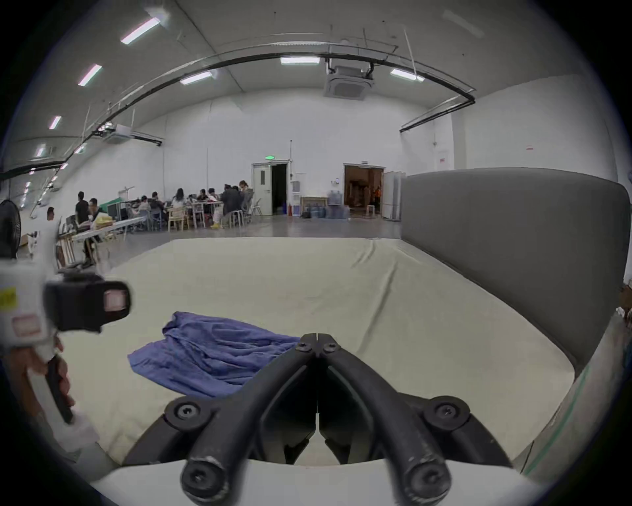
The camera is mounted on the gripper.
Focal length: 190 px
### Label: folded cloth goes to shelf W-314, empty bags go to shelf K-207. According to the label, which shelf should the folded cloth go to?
Shelf W-314

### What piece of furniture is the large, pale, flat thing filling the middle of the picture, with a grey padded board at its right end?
Bed

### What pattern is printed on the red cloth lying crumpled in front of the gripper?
The cloth is blue-purple, and looks plain.

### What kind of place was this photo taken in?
It was taken in a large indoor hall with white walls and a high ceiling.

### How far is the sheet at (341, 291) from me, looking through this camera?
25.2 in

